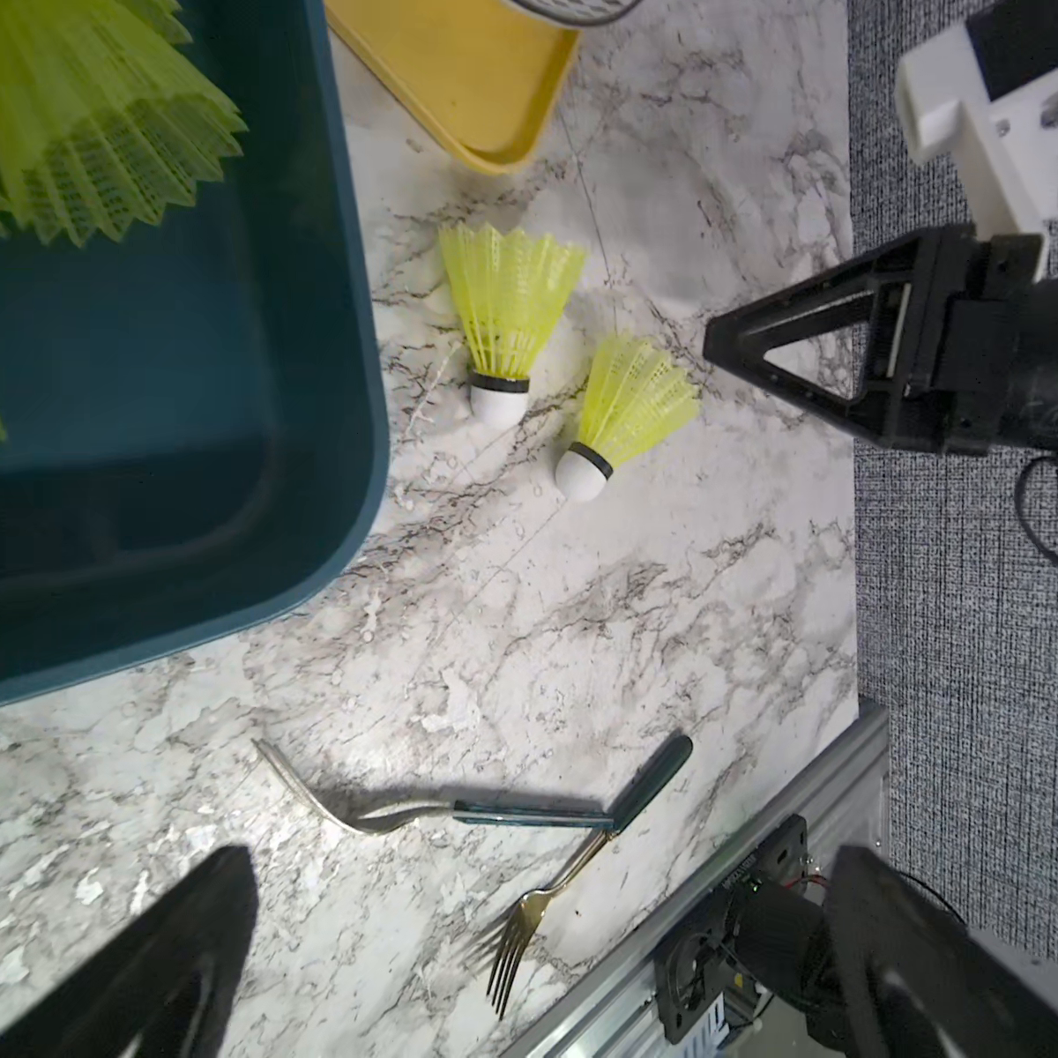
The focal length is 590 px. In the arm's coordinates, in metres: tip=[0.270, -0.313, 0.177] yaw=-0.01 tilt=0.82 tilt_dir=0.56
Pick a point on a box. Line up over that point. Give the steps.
Box: at (108, 406)
Where the gripper would land: (228, 664)
Offset right in the image ≈ -0.034 m
Offset up in the image ≈ 0.084 m
Image right, in the arm's axes = (cos(yaw), sin(yaw)) = (cos(-0.01), sin(-0.01)) = (1.000, -0.010)
Image up, in the arm's axes = (-sin(yaw), cos(yaw)) = (0.010, 1.000)
Move = offset right · image right + offset up · image up = -0.034 · (1.000, -0.010) + 0.084 · (0.010, 1.000) = (-0.033, 0.084) m
Target = tip + move = (0.270, -0.313) + (-0.033, 0.084) = (0.237, -0.229) m
Length of the move = √((-0.033)² + 0.084²) = 0.090 m
Lined up already (within 0.02 m)? 0.090 ≥ 0.02, so no
